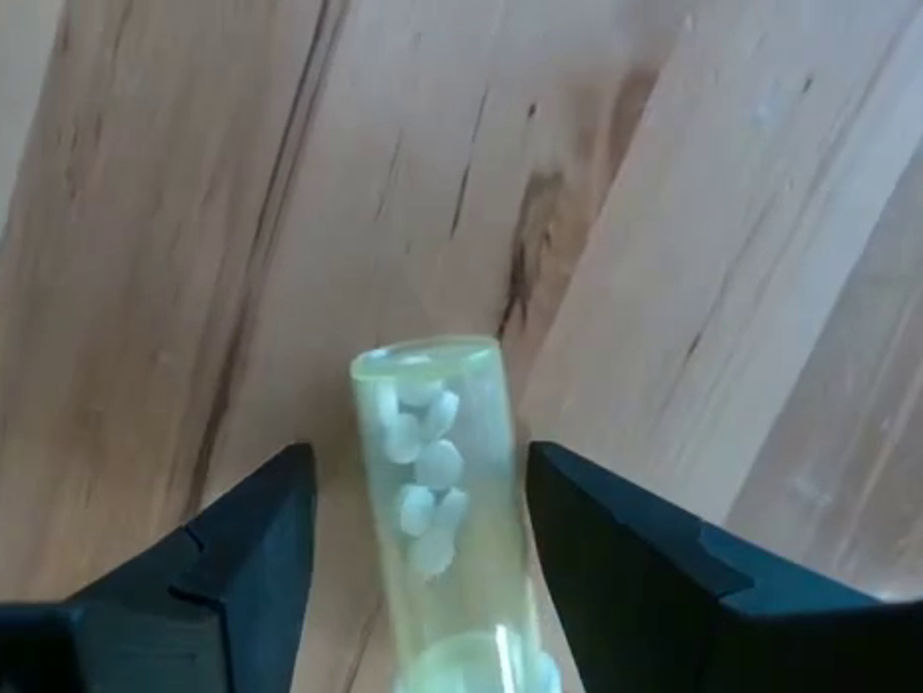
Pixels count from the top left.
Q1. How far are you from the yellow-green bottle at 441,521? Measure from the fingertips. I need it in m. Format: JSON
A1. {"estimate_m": 0.010}

